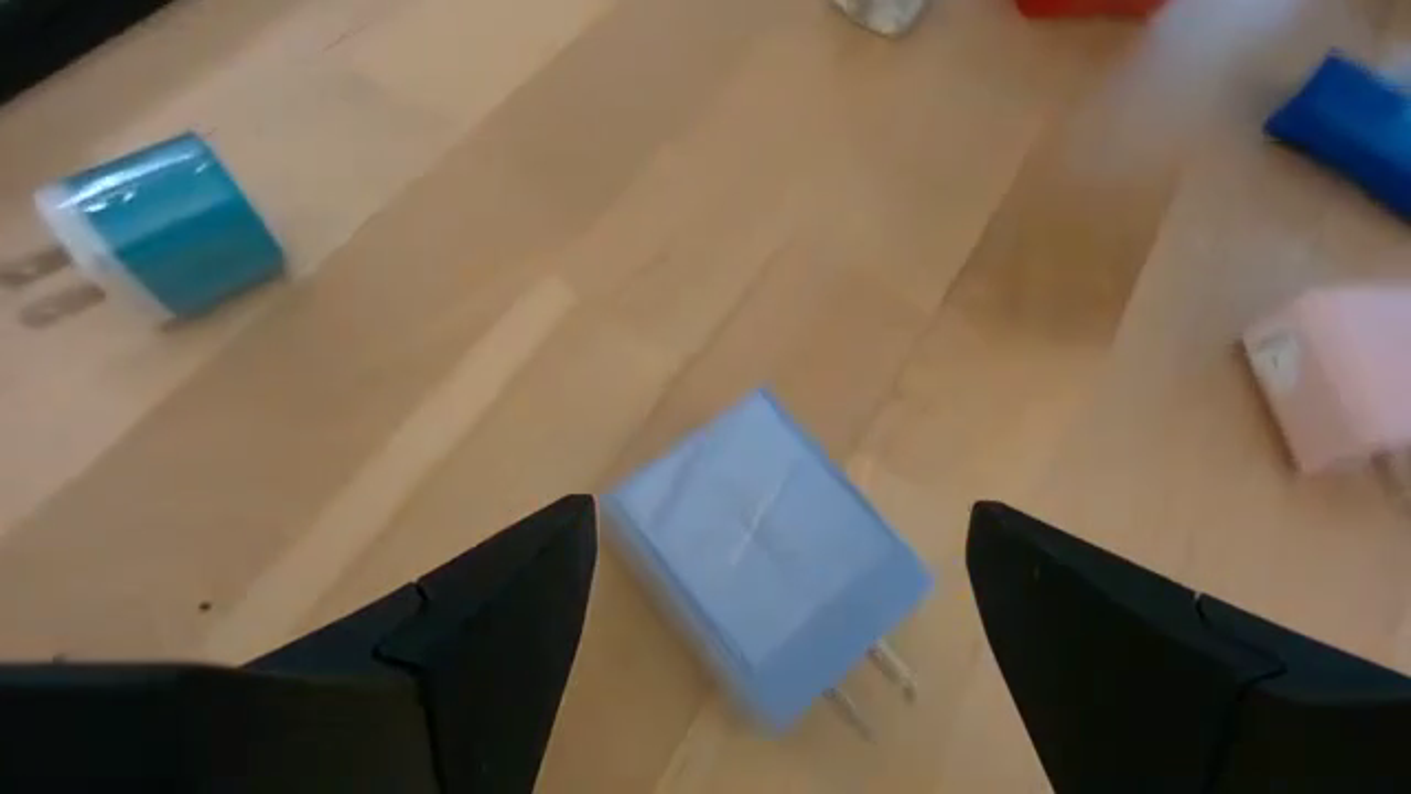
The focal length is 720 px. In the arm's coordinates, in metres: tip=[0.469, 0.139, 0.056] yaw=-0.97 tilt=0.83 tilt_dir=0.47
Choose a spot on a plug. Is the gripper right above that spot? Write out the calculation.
Plug: pixel (768, 550)
Where the gripper would land: (743, 575)
Gap right in the image ~ 0.005 m
Gap up in the image ~ 0.005 m
Image right, in the arm's axes = (cos(yaw), sin(yaw)) = (cos(-0.97), sin(-0.97)) = (0.565, -0.825)
Image up, in the arm's axes = (-sin(yaw), cos(yaw)) = (0.825, 0.565)
Move = gap right * image right + gap up * image up = 0.005 * (0.565, -0.825) + 0.005 * (0.825, 0.565) = (0.007, -0.001) m
New position = tip + move = (0.469, 0.139) + (0.007, -0.001) = (0.476, 0.138) m
Length of the move = sqrt(0.007**2 + (-0.001)**2) = 0.007 m
Lined up (within 0.02 m)? 0.007 < 0.02, so yes
